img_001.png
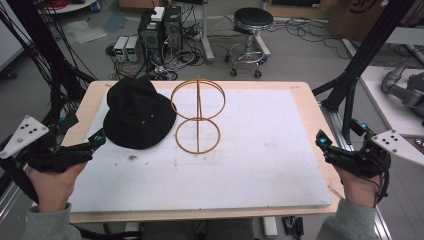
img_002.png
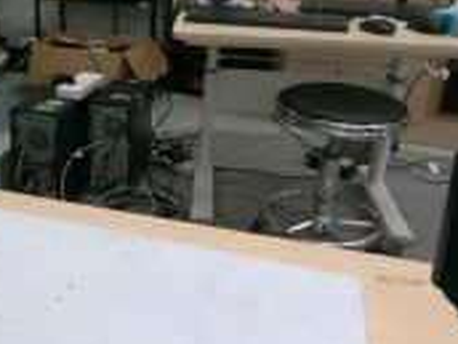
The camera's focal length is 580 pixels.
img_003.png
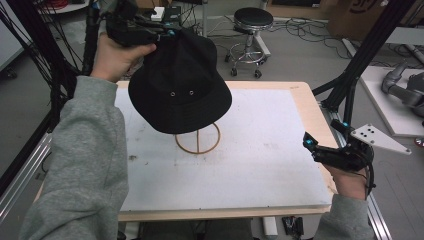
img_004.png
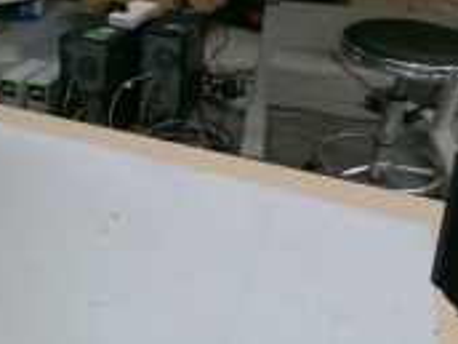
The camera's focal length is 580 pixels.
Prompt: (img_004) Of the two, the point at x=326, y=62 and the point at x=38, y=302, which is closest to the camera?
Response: Comparing the point at x=326, y=62 and the point at x=38, y=302, the smaller distance from the camera belongs to the point at x=38, y=302.

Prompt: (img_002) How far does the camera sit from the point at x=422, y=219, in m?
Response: The point at x=422, y=219 appears at a camera distance of 2.06 m.

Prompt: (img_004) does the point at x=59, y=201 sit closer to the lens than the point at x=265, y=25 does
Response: Yes.

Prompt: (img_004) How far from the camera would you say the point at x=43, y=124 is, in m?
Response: Looking through the camera, the point at x=43, y=124 is about 0.61 m away.

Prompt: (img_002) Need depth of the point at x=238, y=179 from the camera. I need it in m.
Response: The z-distance from the camera to the point at x=238, y=179 is 2.20 m.

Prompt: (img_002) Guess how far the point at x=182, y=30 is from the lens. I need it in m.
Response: The distance between the lens and the point at x=182, y=30 is 1.52 m.

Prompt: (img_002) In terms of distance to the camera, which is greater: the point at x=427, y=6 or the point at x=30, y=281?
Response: Depth comparison of the point at x=427, y=6 and the point at x=30, y=281: the farther is the point at x=427, y=6.

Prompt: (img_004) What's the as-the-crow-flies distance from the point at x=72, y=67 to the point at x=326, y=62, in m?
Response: Taking depth into account, the point at x=72, y=67 and the point at x=326, y=62 are 1.32 m apart.

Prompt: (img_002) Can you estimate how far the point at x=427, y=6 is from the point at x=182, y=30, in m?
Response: A straight line from the point at x=182, y=30 to the point at x=427, y=6 would be 0.76 m long.

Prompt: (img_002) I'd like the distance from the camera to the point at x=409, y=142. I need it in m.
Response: The depth at the point at x=409, y=142 is 2.71 m.

